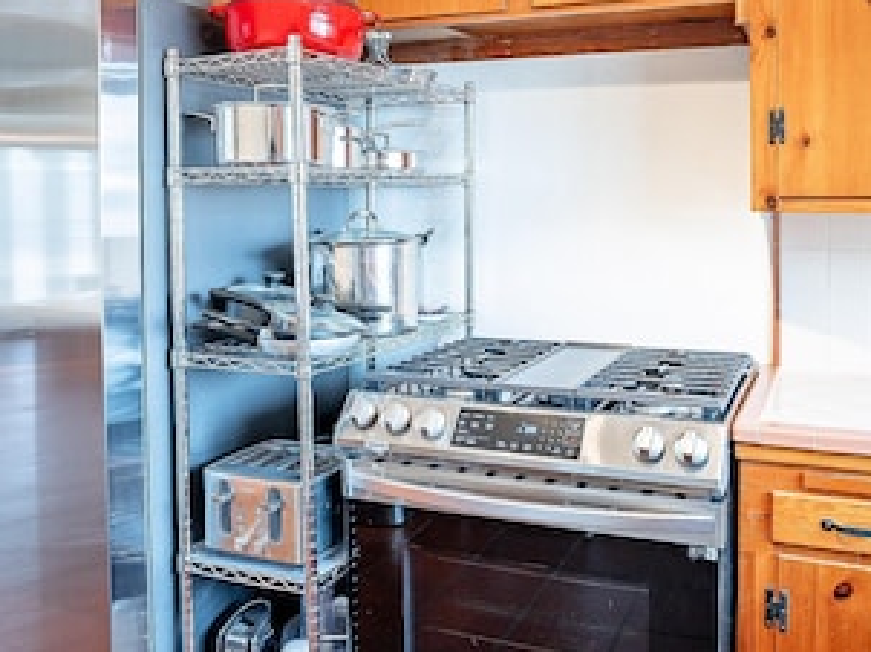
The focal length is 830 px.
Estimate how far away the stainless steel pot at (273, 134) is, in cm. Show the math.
Opposite edges: (186, 113), (339, 116)
Physical span ≈ 32.2 cm
Span in the image = √((339 - 186)² + (116 - 113)²) = 153 px
Depth = focal length · physical span / span in the image = 830 · 32.2 / 153 = 174.7 cm
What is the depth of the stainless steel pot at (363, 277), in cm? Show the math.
Opposite edges: (370, 210), (370, 328)
Physical span ≈ 28.1 cm
Span in the image = 328 - 210 = 118 px
Depth = focal length · physical span / span in the image = 830 · 28.1 / 118 = 197.7 cm
